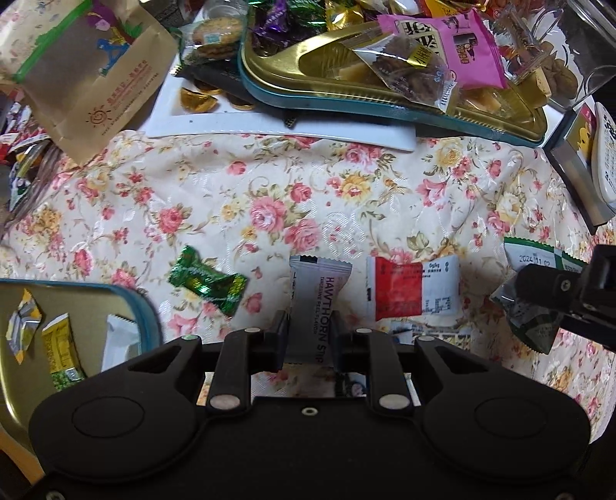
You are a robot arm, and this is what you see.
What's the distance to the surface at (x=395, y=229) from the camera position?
approx. 22 cm
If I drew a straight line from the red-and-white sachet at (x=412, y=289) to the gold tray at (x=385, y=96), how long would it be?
approx. 14 cm
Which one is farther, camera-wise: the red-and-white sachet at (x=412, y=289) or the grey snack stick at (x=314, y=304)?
the red-and-white sachet
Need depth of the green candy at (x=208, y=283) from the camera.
approx. 20 cm
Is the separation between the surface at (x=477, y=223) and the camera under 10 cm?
nope
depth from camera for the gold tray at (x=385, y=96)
approx. 18 cm
